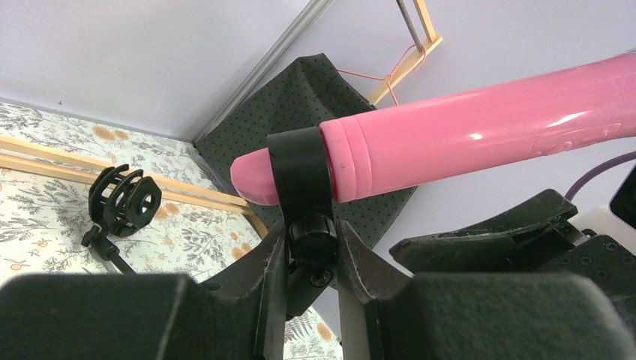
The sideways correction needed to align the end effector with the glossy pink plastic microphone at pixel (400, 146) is 3 centimetres to the right.
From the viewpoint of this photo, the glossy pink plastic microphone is 12 centimetres away.
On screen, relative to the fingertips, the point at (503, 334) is lower.
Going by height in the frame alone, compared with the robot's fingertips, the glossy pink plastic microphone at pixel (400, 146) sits higher.
